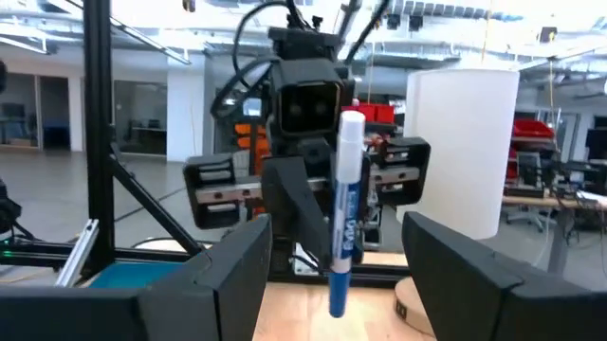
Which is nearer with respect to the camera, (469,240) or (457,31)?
(469,240)

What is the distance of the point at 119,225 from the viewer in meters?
2.985

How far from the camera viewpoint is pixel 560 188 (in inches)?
89.20

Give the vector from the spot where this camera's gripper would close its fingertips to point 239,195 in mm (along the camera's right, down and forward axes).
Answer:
(-59, 0, 121)

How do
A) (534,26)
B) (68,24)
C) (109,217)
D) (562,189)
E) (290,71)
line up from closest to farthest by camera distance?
(290,71), (109,217), (562,189), (534,26), (68,24)

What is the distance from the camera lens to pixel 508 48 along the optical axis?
13.124 ft

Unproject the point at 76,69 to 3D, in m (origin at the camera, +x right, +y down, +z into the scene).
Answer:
(-3.739, -1.665, 4.973)

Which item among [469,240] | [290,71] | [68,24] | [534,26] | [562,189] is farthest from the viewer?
[68,24]

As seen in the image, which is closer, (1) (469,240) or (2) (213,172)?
(1) (469,240)

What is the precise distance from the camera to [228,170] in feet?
0.744

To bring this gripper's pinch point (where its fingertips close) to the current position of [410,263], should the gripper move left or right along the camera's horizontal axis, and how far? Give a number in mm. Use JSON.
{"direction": "right", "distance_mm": 23}

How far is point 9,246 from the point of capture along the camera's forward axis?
0.628 m

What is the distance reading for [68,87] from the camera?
197.79 inches

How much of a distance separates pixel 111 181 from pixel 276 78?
520mm

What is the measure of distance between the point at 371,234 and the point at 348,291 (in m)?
1.665

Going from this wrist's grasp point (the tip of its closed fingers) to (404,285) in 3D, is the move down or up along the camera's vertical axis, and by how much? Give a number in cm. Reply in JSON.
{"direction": "down", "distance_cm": 19.2}

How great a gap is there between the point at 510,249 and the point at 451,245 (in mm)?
3609

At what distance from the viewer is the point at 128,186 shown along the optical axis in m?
0.586

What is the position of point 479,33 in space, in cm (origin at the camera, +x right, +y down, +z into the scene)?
(240.9, -190.1, 420.0)

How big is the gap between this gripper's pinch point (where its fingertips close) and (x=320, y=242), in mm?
63

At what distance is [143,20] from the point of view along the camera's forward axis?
4349 mm

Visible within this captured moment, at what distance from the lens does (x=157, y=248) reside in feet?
2.263

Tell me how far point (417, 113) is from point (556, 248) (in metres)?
2.704

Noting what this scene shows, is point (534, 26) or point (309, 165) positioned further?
point (534, 26)

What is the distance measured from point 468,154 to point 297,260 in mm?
391

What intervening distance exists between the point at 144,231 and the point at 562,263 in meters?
3.564

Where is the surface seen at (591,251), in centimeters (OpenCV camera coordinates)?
(279.9, 78.5, 297.5)
